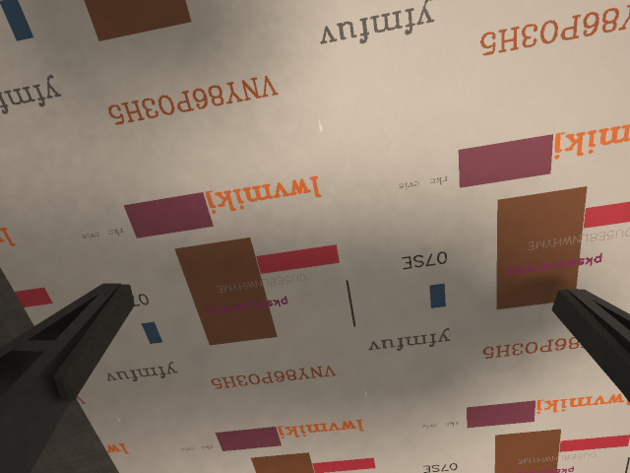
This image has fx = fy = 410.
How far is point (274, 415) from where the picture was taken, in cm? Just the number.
12
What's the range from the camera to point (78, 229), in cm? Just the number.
10
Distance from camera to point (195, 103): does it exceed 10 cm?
Nope
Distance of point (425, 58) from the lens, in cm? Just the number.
8
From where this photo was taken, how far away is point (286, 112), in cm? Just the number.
8
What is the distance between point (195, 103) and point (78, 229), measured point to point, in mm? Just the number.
43
